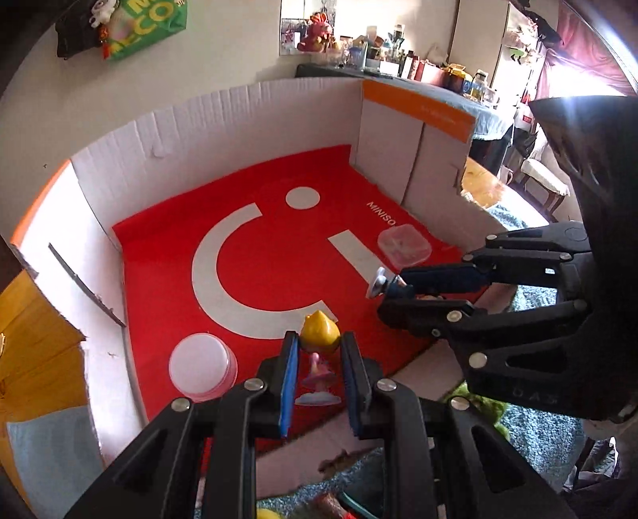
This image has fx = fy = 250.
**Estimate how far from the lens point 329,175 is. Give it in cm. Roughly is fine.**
Maybe 24 centimetres.

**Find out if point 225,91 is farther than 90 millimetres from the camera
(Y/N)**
Y

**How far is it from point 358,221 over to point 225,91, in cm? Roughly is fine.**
Roughly 16 centimetres.

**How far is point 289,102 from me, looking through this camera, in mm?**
About 177 millimetres from the camera.

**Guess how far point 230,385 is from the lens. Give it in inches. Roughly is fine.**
The camera is 5 inches from point 230,385.

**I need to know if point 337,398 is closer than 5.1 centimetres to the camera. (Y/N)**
N

